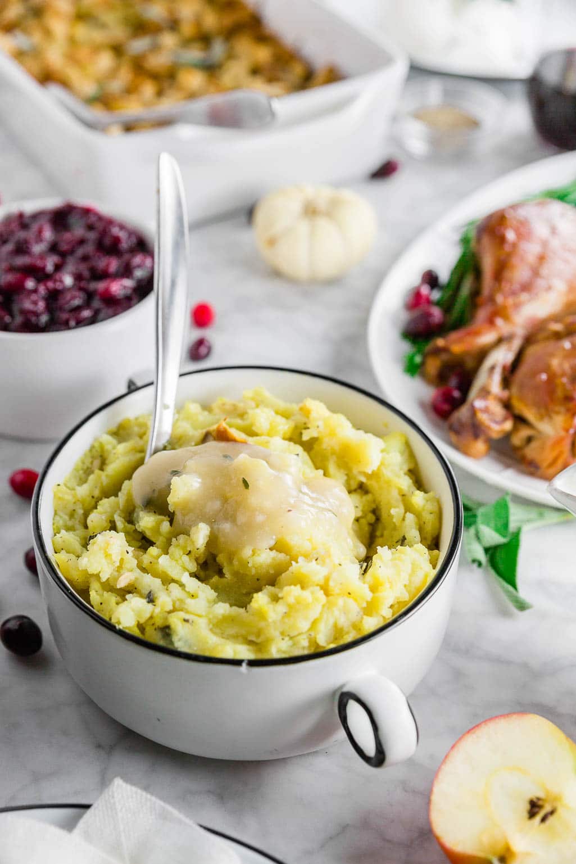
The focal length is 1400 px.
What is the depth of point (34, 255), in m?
0.617
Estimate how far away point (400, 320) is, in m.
0.683
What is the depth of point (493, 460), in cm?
60.1
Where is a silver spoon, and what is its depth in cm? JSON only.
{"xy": [169, 295], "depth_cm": 53.6}
